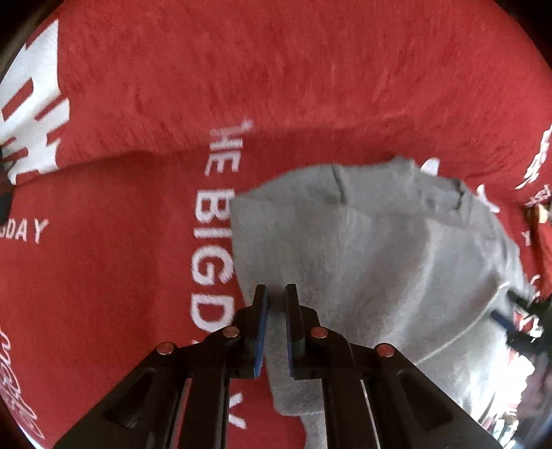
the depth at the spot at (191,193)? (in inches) About 7.0 in.
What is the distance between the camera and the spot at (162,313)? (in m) The depth is 0.143 m.
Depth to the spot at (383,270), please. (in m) Roughly 0.123 m from the viewpoint.
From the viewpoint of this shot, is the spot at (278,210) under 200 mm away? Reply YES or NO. YES
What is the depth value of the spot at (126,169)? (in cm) It's 16.8 cm away.
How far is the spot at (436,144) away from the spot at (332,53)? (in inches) I'd say 6.9 in.
